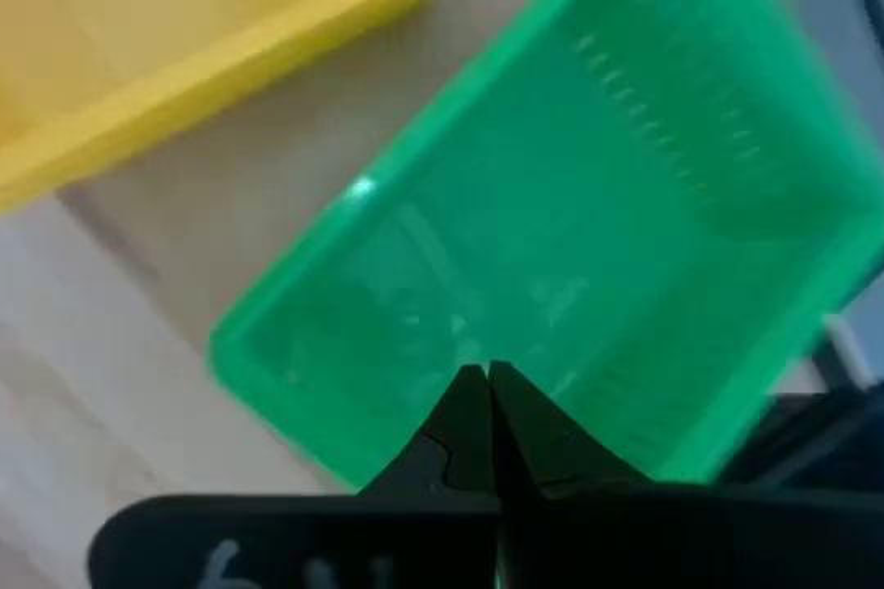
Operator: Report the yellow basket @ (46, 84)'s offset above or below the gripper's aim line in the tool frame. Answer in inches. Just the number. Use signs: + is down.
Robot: -2.4
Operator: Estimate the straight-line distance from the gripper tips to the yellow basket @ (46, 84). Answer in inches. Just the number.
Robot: 7.3
